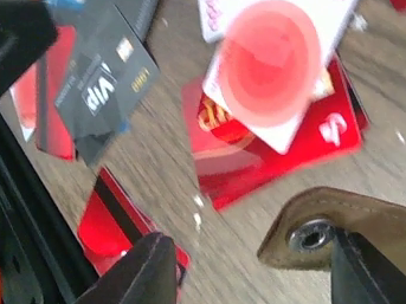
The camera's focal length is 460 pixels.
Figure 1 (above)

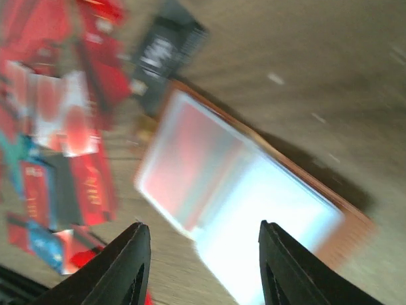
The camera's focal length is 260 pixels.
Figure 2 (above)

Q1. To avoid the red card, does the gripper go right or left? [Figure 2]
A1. right

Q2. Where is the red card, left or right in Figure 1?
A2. left

